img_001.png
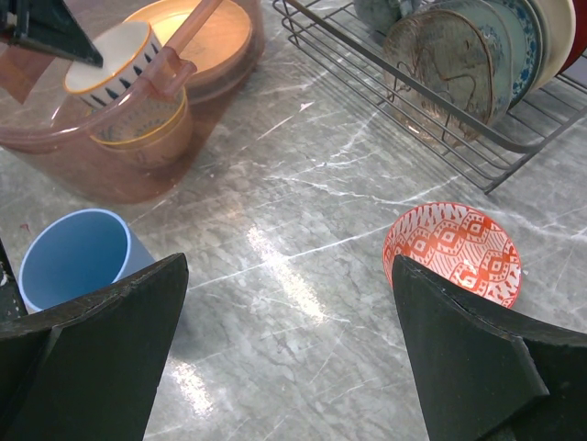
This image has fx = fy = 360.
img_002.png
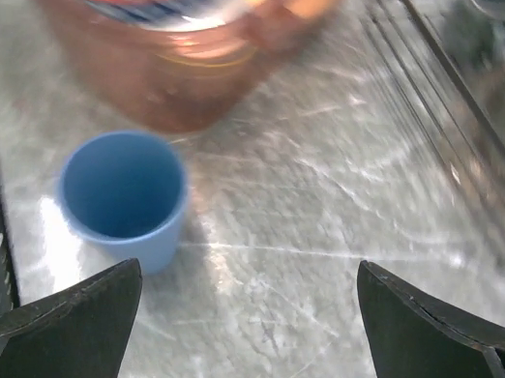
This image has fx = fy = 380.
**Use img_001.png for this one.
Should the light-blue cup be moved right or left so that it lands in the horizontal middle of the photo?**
right

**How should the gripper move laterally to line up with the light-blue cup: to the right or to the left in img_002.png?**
left

